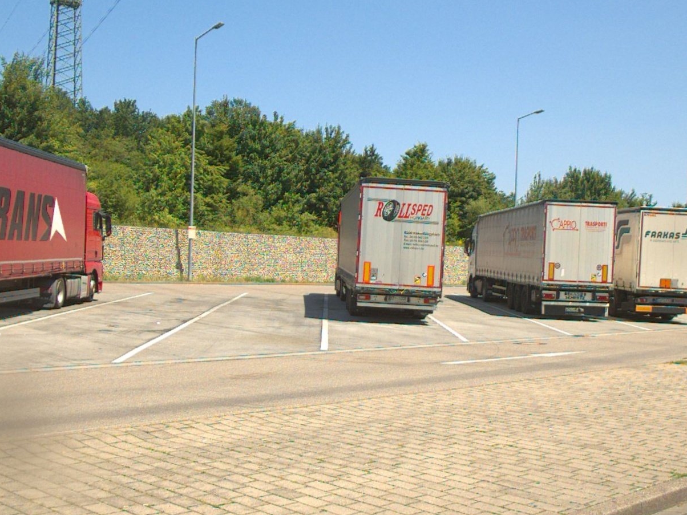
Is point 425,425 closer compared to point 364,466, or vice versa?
point 364,466

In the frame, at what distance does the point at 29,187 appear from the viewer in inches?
896

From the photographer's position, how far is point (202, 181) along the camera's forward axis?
2088 inches

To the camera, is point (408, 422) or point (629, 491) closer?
point (629, 491)

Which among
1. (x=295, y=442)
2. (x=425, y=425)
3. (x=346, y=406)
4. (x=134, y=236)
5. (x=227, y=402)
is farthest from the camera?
(x=134, y=236)

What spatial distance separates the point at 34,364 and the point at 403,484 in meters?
9.97

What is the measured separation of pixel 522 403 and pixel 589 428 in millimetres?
1537

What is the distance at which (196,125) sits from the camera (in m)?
55.0

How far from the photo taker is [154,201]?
50.2m

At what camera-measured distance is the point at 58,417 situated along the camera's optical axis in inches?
362

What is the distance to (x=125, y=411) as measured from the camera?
9.65 m

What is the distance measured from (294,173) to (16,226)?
36.4m

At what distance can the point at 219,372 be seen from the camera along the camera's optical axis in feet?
46.2

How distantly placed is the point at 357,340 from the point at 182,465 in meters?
14.6

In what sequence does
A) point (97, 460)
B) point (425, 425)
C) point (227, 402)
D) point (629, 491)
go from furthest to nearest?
point (227, 402)
point (425, 425)
point (97, 460)
point (629, 491)

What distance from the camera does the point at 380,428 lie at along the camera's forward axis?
838 cm

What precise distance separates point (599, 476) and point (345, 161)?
56.7 meters

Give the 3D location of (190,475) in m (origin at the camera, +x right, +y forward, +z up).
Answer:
(-1.07, 6.40, -1.45)

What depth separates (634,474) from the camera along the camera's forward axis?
22.5ft

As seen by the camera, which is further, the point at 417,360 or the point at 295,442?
the point at 417,360

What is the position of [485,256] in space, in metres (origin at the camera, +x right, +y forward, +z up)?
(6.66, 43.16, 0.05)

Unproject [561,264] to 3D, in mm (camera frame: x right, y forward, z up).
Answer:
(7590, 32148, -219)

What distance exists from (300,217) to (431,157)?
53.6 feet
